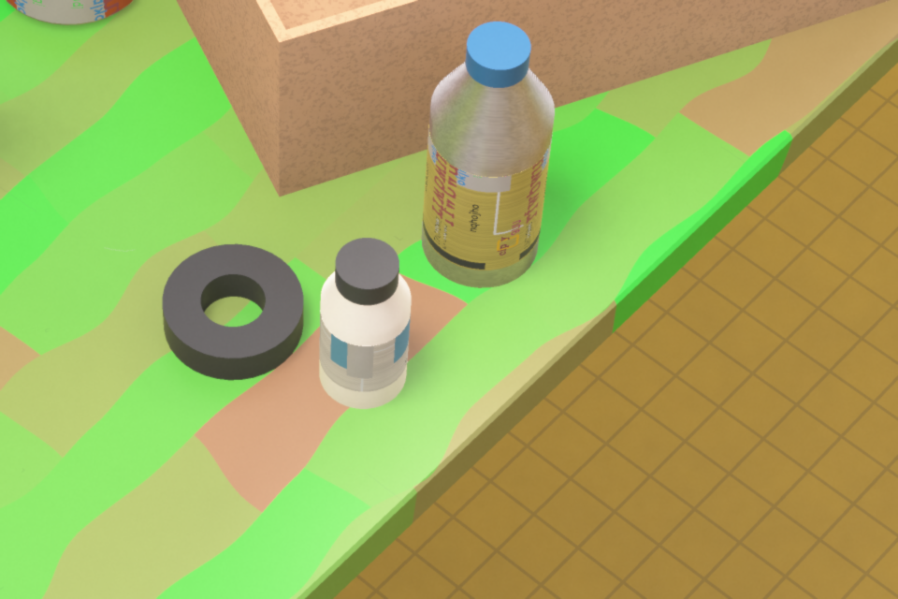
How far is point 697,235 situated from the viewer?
141.9cm

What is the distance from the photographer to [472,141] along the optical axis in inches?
50.95

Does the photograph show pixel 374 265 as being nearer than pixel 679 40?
Yes

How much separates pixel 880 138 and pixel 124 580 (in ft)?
4.524

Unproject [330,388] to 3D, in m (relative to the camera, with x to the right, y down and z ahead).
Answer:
(-0.058, 0.044, 1.332)

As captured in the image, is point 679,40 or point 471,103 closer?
point 471,103

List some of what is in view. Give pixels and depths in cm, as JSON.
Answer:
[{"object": "bottle", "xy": [487, 162], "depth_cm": 129.9}]

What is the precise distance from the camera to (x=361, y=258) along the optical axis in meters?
1.275

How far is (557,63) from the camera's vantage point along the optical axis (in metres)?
1.422

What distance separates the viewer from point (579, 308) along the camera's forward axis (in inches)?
54.18

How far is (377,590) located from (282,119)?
2.961 feet

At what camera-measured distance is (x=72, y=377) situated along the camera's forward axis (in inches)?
52.61

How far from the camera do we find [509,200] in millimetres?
1325

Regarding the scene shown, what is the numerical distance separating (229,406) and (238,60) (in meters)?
0.187

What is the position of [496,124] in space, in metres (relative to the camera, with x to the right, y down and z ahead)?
(0.022, -0.082, 1.289)

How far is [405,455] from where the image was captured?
131.9 centimetres

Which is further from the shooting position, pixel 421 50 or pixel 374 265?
pixel 421 50

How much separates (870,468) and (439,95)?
3.529 feet
